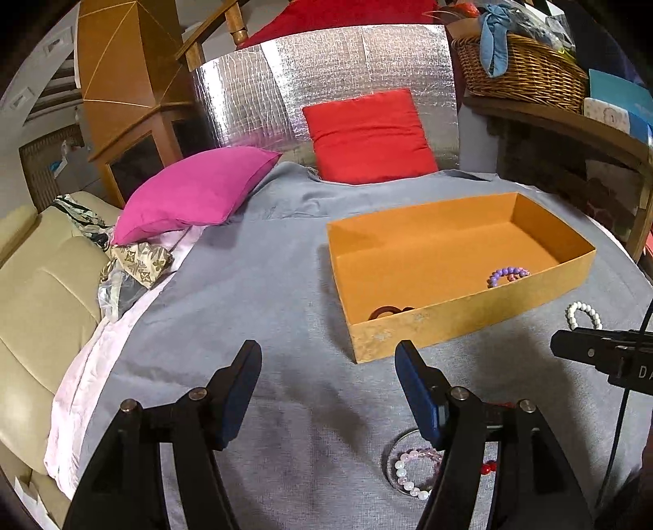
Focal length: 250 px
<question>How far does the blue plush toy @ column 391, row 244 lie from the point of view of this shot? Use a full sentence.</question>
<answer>I can't find the blue plush toy in this picture.</answer>
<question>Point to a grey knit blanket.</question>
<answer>column 253, row 293</answer>
